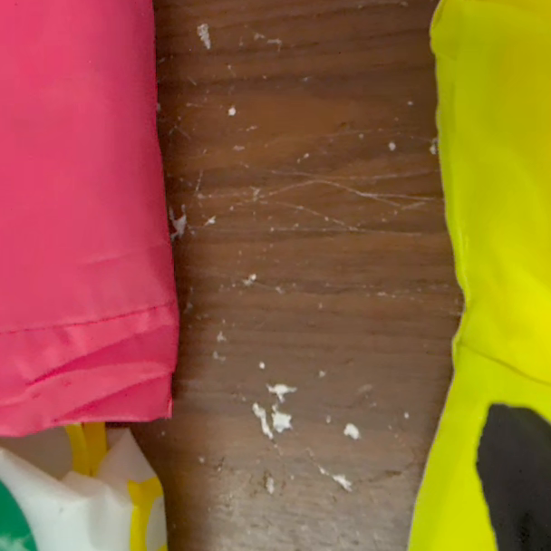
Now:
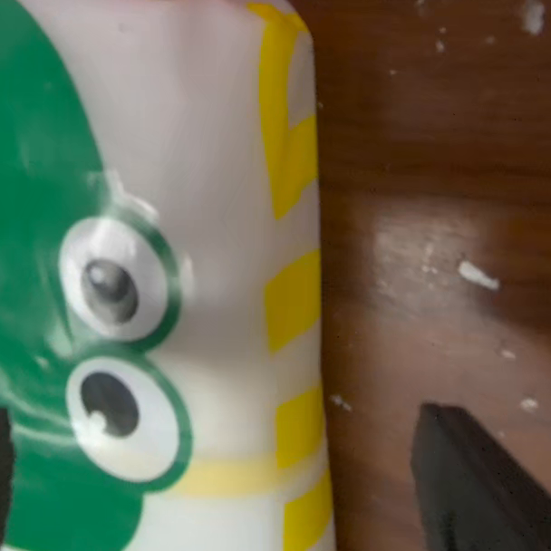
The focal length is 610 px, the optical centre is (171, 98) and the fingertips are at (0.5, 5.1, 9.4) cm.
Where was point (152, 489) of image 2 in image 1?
out of view
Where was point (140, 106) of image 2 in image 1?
out of view
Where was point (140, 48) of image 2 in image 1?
[70, 521]
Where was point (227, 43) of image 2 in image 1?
[115, 518]
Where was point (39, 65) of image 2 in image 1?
[15, 526]
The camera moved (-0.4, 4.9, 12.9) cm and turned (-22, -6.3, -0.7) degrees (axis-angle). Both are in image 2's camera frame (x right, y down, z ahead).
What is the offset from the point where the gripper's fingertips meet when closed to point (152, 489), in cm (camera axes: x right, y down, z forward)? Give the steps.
In image 1: out of view, so can't triangulate
Depth by eye ≈ 11.2 cm
Right of the camera ≈ -0.4 cm
Down from the camera ≈ 6.7 cm
From the fingertips = (right, down, depth) − fingertips = (-0.4, 6.7, 11.2) − (0.5, 5.1, 9.4) = (-0.9, 1.6, 1.8) cm
Between the fingers? no
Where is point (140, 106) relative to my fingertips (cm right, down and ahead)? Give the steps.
In image 1: out of view, so can't triangulate
Depth by eye ≈ 9.9 cm
Right of the camera = (x − centre x) × depth ÷ focal length = (140 − 171) × 9.9 ÷ 610 = -0.5 cm
Down from the camera = (y − centre y) × depth ÷ focal length = (106 − 98) × 9.9 ÷ 610 = 0.1 cm
From the fingertips = (right, down, depth) − fingertips = (-0.5, 0.1, 9.9) − (0.5, 5.1, 9.4) = (-1.0, -5.0, 0.5) cm
Between the fingers? no
